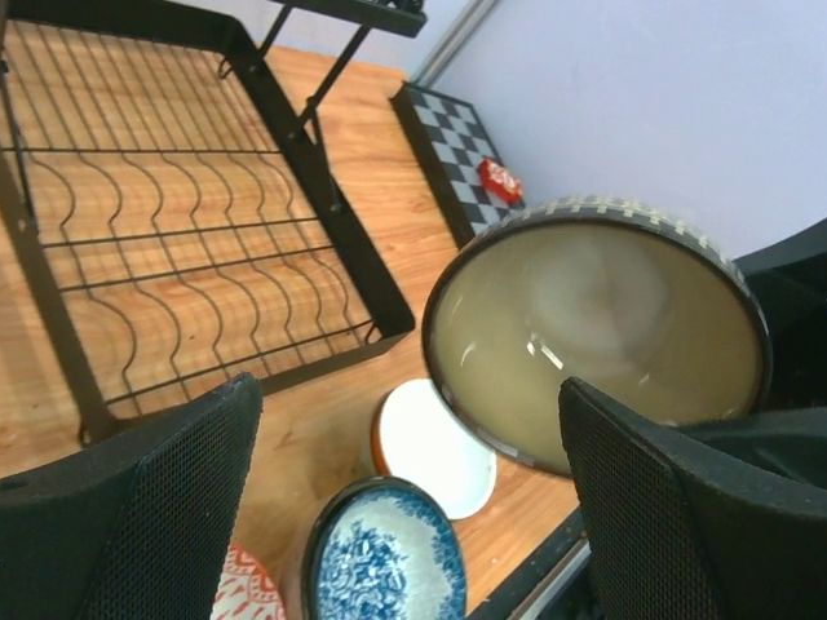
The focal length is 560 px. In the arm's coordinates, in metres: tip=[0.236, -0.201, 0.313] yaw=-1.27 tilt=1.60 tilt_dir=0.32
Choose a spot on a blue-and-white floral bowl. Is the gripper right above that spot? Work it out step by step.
Blue-and-white floral bowl: pixel (375, 567)
Spot straight below the gripper: (129, 613)
Error right in the picture ≈ 0.138 m
Error up in the picture ≈ 0.041 m
Picture right, in the arm's axes = (cos(yaw), sin(yaw)) = (cos(-1.27), sin(-1.27)) = (0.296, -0.955)
Picture up, in the arm's axes = (-sin(yaw), cos(yaw)) = (0.955, 0.296)
Move = error right × picture right + error up × picture up = 0.138 × (0.296, -0.955) + 0.041 × (0.955, 0.296) = (0.080, -0.120) m
Target = tip + move = (0.236, -0.201) + (0.080, -0.120) = (0.316, -0.321) m
Distance to move = √(0.080² + (-0.120)²) = 0.144 m
Lined up (within 0.02 m)? 0.144 ≥ 0.02, so no
